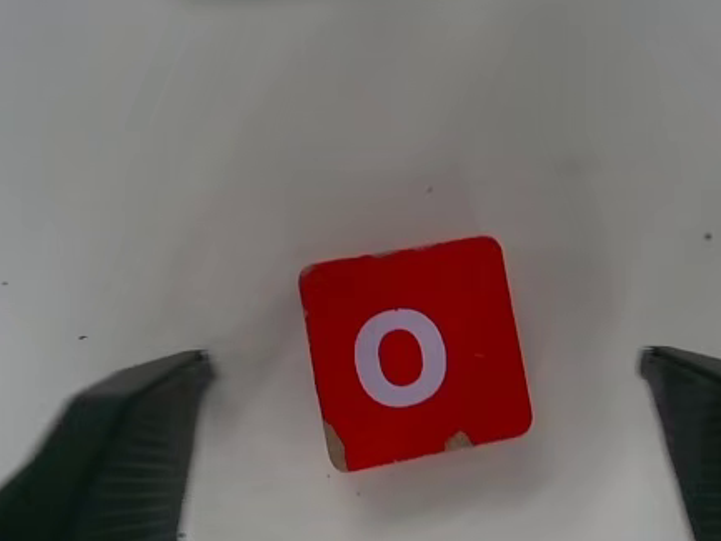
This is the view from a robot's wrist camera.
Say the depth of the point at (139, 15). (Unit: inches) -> 4.6 inches.
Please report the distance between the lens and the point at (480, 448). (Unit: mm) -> 107 millimetres.
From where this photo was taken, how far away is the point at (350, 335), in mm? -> 96 millimetres.
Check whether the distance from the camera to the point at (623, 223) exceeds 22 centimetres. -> No.
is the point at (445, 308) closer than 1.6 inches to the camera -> No.
